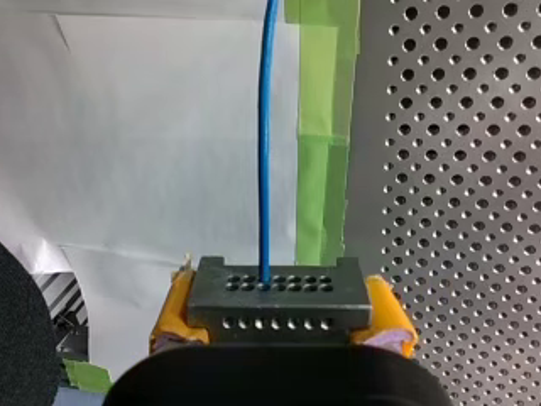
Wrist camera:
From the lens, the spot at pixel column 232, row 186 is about 44.8 cm away.
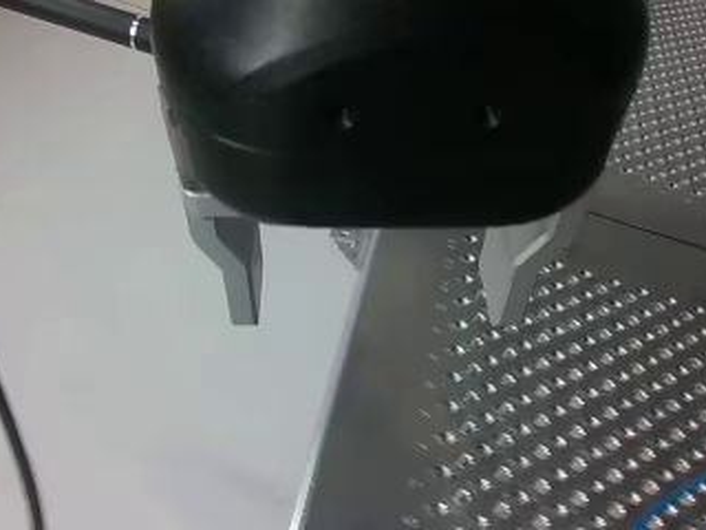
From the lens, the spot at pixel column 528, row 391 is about 38.4 cm away.
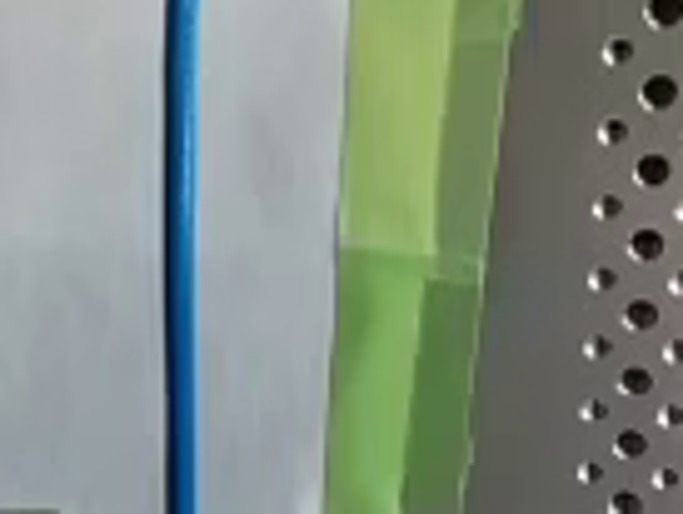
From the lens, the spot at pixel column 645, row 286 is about 40.0 cm away.
